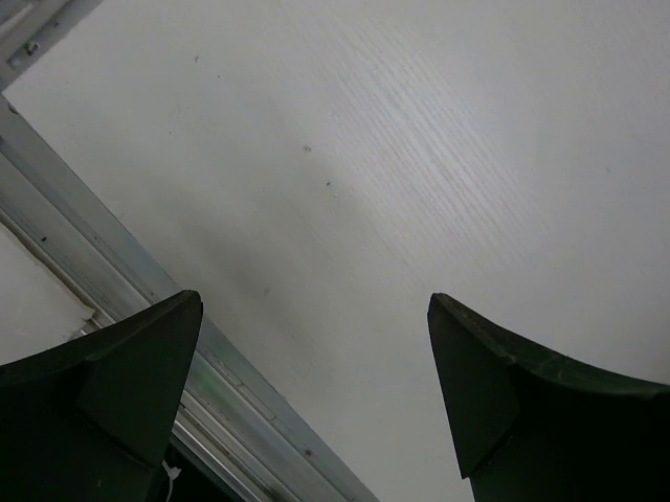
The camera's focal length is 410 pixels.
What is the distance between the spot at (243,97) and the spot at (42,338), measured point to point? Use cm. Format: JSON
Answer: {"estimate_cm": 22}
What's the depth of the spot at (631,357) in this frame? Use cm. Format: JSON
Answer: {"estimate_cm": 32}
Find the distance between the spot at (163,450) and the spot at (237,229). Use cm. Format: JSON
Answer: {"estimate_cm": 19}
How far is the spot at (229,60) away from the spot at (631,357)? Use cm. Format: JSON
Answer: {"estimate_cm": 37}
Looking at this photo, what's the depth of the spot at (237,229)? Use cm. Format: JSON
Answer: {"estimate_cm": 29}
does the camera sit more than 10 cm from the spot at (243,97)
Format: JSON
Answer: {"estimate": true}
between the spot at (163,450) and the spot at (92,118) which is further from camera
Format: JSON
Answer: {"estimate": "spot at (92,118)"}
The spot at (42,338): more than 40 cm from the lens or not? Format: JSON
Answer: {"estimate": false}
